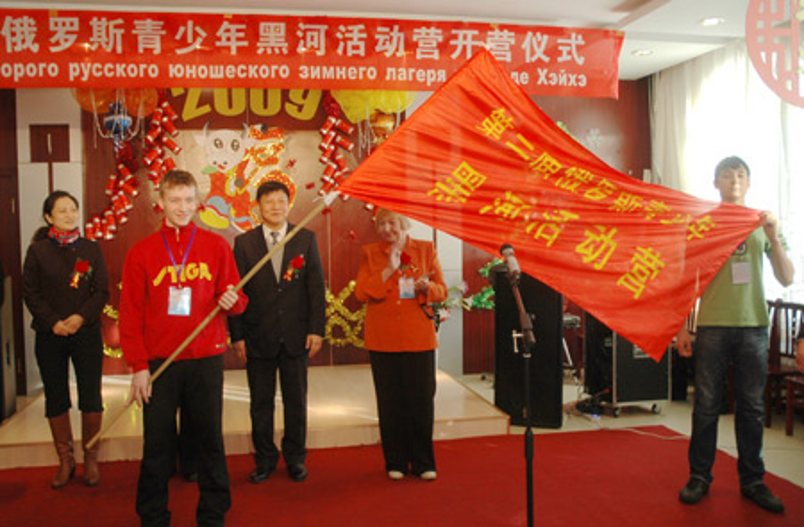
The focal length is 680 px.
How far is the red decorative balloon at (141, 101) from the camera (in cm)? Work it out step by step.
Edge pixels: (123, 97), (159, 97)
Real size across the view ≈ 28.0 cm
Size in the image = 159 - 123 = 36 px
Depth = focal length · real size / size in the image = 680 · 28.0 / 36 = 528.9 cm
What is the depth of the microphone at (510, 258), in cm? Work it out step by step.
Edge pixels: (504, 244), (516, 277)
Real size across the view ≈ 12.2 cm
Size in the image = √((516 - 504)² + (277 - 244)²) = 35 px
Depth = focal length · real size / size in the image = 680 · 12.2 / 35 = 237.0 cm
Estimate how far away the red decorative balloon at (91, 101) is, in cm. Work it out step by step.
Edge pixels: (73, 97), (116, 97)
Real size across the view ≈ 32.0 cm
Size in the image = 116 - 73 = 43 px
Depth = focal length · real size / size in the image = 680 · 32.0 / 43 = 506.0 cm
